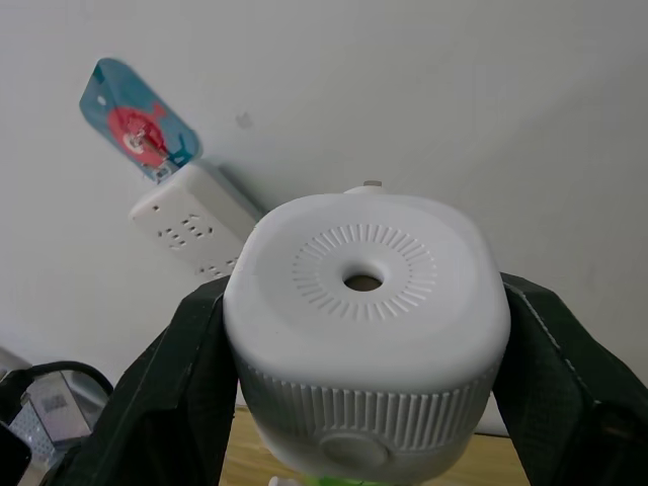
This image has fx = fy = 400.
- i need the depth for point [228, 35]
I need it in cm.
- 21.0 centimetres
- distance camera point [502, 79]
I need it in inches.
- 6.7 inches
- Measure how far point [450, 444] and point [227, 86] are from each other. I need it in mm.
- 224 millimetres
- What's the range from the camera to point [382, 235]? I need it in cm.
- 9.1 centimetres
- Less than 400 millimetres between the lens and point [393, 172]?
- Yes
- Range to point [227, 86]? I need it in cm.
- 23.7 centimetres
